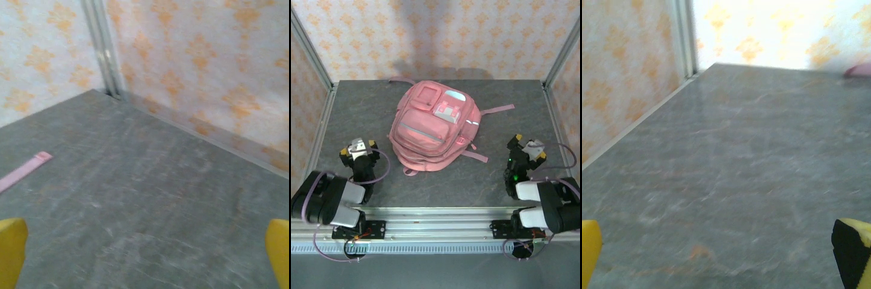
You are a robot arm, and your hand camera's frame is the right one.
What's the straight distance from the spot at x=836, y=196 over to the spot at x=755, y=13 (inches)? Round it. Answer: 16 in
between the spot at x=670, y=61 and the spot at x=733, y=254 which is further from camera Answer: The spot at x=670, y=61
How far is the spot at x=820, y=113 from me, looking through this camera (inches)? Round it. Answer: 14 in
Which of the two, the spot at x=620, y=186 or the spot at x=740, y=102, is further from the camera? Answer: The spot at x=740, y=102
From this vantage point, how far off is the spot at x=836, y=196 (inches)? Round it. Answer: 9 in
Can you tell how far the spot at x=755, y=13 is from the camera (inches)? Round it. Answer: 19 in
